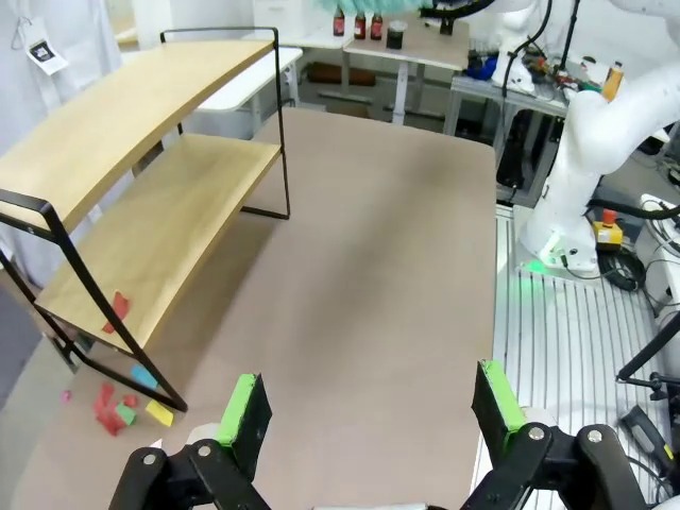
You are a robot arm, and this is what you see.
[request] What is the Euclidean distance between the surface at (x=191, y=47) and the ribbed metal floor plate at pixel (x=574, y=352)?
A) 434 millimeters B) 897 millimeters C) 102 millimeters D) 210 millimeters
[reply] B
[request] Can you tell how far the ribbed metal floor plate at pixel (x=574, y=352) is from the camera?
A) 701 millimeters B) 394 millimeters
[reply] A
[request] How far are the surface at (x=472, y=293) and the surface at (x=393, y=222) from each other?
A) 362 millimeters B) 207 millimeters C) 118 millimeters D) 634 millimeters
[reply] B
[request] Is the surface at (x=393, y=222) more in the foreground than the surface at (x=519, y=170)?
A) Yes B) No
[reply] A
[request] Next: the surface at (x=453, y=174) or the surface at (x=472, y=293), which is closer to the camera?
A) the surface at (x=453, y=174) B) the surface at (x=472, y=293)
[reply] B
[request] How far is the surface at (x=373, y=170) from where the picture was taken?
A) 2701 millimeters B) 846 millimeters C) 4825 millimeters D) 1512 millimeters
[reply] B
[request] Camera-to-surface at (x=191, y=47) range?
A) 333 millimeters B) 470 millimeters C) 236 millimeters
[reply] B
